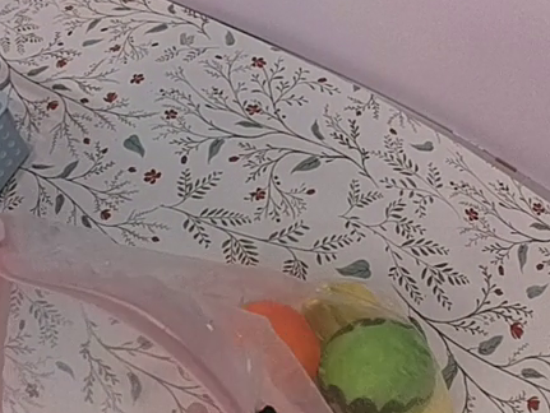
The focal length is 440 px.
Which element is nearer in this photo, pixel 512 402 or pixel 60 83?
pixel 512 402

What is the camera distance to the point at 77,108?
45.9 centimetres

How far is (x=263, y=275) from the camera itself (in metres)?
0.371

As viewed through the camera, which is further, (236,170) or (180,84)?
(180,84)

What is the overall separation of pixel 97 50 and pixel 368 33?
338 mm

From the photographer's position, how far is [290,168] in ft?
1.422

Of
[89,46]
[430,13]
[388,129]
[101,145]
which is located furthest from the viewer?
[89,46]

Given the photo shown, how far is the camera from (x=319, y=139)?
17.80 inches

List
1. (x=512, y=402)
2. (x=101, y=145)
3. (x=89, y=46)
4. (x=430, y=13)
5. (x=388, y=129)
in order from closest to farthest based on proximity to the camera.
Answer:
(x=512, y=402) < (x=430, y=13) < (x=101, y=145) < (x=388, y=129) < (x=89, y=46)

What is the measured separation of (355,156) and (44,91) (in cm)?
37.9

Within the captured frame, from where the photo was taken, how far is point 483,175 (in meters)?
0.444

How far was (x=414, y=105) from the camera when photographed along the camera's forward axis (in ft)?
1.616

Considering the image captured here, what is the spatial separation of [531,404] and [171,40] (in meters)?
0.576

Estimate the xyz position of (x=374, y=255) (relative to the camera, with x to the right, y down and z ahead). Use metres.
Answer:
(0.092, 0.045, 0.394)

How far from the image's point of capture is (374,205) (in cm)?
41.9

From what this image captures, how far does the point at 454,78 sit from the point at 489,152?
4.22 inches

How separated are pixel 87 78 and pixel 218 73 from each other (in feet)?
0.536

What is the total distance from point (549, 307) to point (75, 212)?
1.594 ft

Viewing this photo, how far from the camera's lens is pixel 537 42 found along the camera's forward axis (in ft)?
1.114

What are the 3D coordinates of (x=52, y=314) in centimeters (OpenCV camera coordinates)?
(-19.9, 9.8, 34.9)

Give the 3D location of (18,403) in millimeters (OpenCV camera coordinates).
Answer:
(-221, 175, 307)

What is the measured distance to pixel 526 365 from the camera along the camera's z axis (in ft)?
1.145

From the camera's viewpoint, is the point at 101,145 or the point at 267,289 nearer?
the point at 267,289
